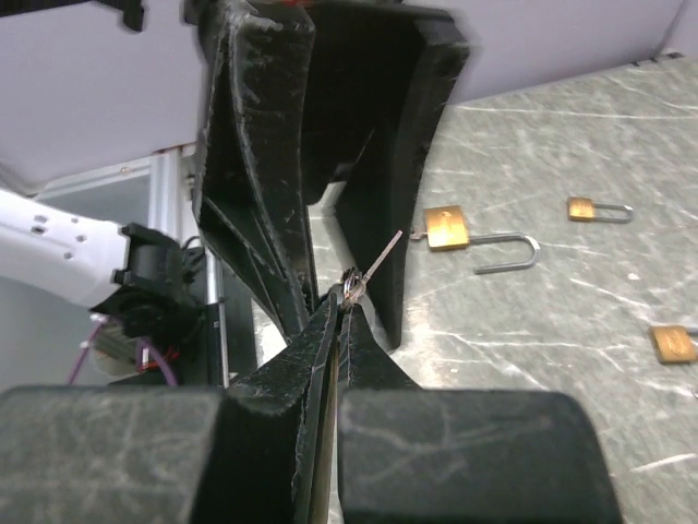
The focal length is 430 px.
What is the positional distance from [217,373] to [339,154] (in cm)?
37.2

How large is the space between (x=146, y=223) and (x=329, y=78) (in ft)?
1.72

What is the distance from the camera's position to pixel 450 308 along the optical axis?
48.2 centimetres

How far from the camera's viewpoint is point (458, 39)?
0.452 ft

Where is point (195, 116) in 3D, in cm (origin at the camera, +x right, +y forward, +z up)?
(-23.2, 61.6, 20.7)

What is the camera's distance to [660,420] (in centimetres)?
40.4

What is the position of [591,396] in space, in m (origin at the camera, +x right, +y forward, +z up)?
(0.232, 0.421, -0.135)

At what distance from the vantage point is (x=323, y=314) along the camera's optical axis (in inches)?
5.02

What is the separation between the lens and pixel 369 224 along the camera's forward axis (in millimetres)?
171

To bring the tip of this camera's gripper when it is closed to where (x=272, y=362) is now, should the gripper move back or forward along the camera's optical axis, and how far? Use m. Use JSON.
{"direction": "back", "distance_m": 0.058}

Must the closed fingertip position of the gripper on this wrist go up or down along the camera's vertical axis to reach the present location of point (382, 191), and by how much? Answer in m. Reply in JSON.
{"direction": "up", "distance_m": 0.044}

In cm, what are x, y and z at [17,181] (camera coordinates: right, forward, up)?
(-49.9, 62.5, 11.5)

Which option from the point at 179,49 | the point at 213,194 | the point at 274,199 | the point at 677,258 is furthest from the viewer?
the point at 179,49

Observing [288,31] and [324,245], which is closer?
[288,31]

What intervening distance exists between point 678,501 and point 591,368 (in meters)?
0.12

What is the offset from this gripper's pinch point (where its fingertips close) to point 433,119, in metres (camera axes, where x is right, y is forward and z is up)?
(0.033, 0.003, 0.068)

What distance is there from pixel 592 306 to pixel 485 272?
119 millimetres

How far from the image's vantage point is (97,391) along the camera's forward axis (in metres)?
0.03

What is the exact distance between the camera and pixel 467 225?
53.5 cm

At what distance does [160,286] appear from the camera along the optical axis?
38.8 centimetres

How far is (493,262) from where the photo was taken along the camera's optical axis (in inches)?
19.89

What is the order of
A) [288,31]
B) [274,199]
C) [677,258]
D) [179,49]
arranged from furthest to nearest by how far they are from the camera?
[179,49] > [677,258] > [274,199] > [288,31]

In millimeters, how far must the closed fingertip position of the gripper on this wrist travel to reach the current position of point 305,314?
15

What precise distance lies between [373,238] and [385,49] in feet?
0.22

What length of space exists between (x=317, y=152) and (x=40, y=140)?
2.005 ft

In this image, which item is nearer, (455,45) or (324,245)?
(455,45)

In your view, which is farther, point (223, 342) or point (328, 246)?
point (328, 246)
